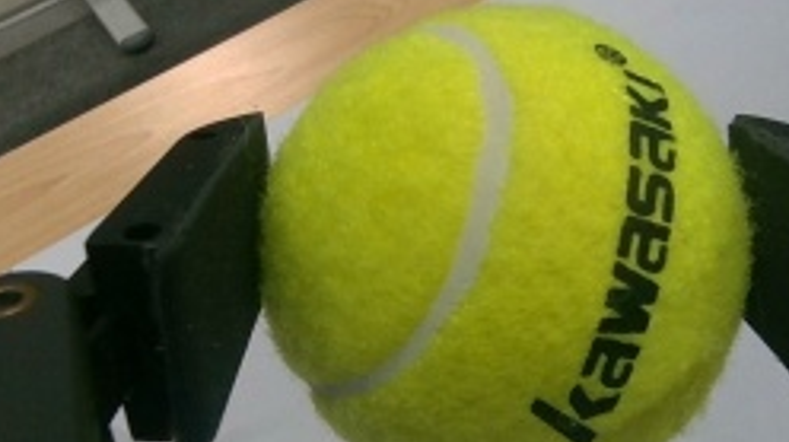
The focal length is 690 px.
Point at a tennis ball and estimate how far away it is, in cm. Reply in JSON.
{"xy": [510, 240], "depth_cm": 8.1}
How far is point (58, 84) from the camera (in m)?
1.449
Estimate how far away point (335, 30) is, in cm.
44.3
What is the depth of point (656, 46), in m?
0.383
